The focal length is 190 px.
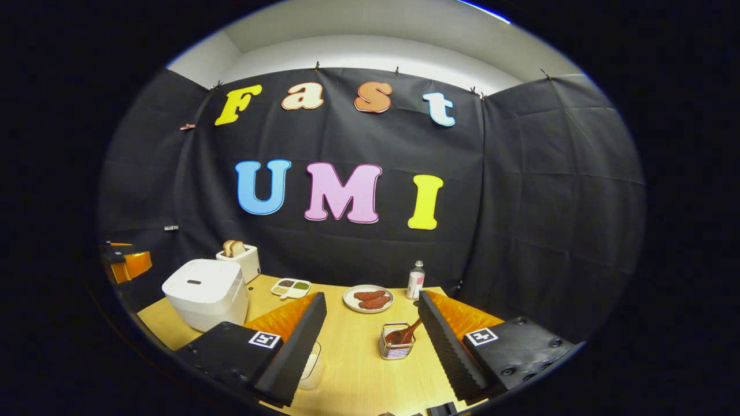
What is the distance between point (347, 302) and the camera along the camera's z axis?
632 millimetres

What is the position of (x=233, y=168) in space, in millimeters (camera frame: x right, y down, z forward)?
(-710, -261, 740)

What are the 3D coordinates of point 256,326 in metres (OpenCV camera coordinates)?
(-0.067, 0.075, 0.072)

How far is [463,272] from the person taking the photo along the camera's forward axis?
3.289ft

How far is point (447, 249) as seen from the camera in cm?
96.8

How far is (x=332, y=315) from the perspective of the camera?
553mm

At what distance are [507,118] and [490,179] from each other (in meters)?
0.487

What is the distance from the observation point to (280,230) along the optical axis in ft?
2.739

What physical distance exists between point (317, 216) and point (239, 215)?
431 mm

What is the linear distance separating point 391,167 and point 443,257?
63.2cm

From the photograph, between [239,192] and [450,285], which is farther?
[450,285]

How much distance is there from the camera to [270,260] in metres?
0.840

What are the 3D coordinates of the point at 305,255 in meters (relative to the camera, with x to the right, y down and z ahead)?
(-0.323, 0.236, 0.860)

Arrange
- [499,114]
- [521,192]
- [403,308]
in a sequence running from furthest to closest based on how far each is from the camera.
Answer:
[499,114] → [521,192] → [403,308]

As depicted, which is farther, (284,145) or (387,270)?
(387,270)

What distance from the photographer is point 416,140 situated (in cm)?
91.1

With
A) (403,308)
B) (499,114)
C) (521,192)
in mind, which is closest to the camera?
(403,308)

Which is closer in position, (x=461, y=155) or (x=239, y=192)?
(x=239, y=192)

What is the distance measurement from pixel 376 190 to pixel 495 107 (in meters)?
1.067

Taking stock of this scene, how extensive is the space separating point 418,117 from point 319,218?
2.718ft

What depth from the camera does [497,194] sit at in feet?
2.873

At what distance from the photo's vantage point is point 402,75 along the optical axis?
0.878m

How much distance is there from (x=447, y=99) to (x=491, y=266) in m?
1.209
